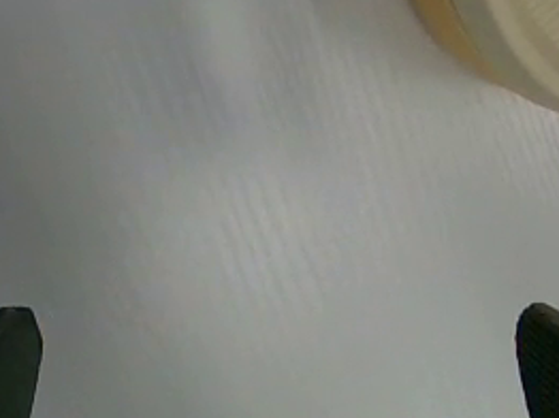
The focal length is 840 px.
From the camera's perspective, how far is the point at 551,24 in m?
0.216

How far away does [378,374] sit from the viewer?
30.1 cm

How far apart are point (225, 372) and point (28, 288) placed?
7.3 centimetres

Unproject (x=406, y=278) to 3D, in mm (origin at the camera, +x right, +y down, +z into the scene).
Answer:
(44, 24, 292)

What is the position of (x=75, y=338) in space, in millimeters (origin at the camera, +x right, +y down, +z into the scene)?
(-68, 43, 277)

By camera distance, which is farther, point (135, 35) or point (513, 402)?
point (513, 402)

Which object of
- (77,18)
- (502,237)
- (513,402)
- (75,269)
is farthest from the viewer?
(513,402)

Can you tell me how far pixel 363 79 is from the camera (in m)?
0.270

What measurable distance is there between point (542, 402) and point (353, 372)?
16.7 cm

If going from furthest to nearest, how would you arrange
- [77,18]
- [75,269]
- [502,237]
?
[502,237], [75,269], [77,18]

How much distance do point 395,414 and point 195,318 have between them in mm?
85

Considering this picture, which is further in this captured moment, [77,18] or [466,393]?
[466,393]

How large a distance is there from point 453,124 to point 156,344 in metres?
0.124

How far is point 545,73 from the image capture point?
0.710ft

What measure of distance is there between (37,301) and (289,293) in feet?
0.275

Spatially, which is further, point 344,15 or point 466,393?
point 466,393

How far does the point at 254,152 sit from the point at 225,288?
0.157 ft

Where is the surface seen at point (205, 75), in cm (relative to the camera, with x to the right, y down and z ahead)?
(-2.3, -4.2, 26.0)

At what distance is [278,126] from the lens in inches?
10.59

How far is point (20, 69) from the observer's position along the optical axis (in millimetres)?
249

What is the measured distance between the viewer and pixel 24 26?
0.246m

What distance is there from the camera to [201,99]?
0.262 m

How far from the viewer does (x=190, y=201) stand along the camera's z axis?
27.1cm
